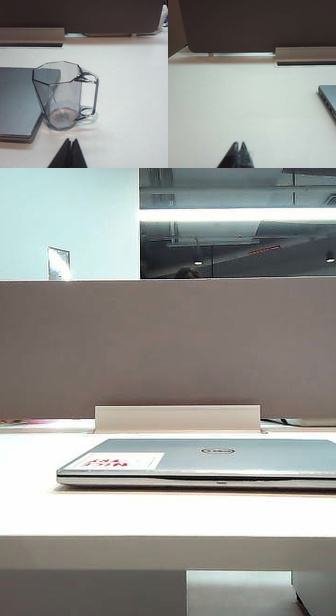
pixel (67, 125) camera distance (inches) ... 11.2
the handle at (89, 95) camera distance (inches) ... 14.7
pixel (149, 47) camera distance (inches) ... 24.8
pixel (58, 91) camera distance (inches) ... 9.2
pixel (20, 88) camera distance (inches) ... 14.4
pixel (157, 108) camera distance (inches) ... 13.0
